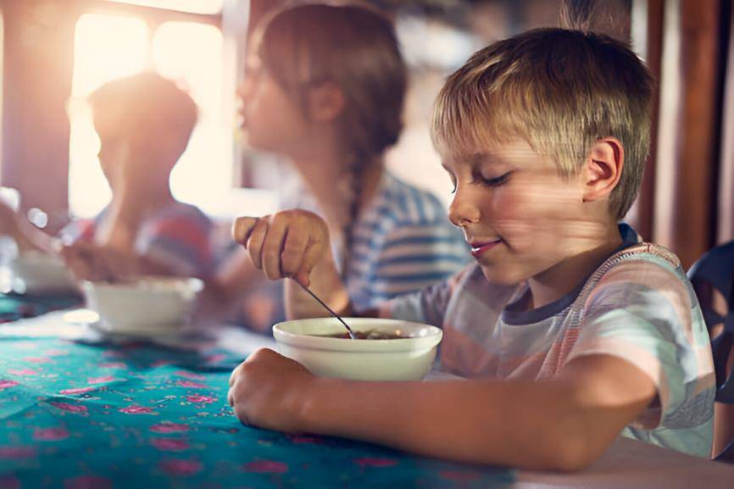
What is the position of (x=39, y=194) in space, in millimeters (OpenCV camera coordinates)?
(-980, -150, 2271)

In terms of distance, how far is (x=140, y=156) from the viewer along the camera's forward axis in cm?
180

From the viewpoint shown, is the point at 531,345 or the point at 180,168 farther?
the point at 180,168

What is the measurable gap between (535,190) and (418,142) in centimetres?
208

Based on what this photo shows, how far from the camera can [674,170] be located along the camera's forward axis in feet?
5.81

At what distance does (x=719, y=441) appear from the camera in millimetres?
759

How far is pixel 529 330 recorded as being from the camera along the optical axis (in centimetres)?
80

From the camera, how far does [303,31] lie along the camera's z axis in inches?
62.0

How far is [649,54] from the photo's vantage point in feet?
5.73

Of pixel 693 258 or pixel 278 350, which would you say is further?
pixel 693 258

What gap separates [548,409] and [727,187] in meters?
1.41

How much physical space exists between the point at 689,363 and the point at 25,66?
7.14 ft

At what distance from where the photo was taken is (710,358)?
2.10ft

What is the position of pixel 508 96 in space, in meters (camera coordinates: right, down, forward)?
(0.13, -0.14, 0.72)

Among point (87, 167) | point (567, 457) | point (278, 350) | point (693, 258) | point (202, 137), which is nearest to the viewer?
point (567, 457)

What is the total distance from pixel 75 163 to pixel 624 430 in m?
2.10

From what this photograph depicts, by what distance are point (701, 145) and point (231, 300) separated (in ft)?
3.65

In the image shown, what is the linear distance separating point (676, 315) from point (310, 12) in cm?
121

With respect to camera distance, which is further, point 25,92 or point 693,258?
point 25,92

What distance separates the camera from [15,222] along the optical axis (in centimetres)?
170

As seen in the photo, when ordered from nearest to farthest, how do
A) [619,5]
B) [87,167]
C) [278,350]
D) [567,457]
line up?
[567,457] < [278,350] < [619,5] < [87,167]

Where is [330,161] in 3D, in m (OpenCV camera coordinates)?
(-0.08, -0.18, 1.61)

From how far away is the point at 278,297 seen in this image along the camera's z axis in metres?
1.58
